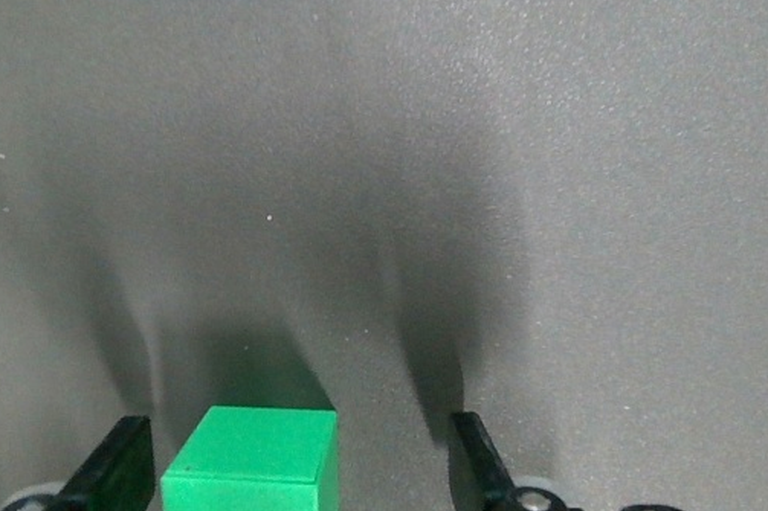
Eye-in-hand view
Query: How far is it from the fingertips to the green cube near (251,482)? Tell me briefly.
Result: Around 0.042 m to the green cube near (251,482).
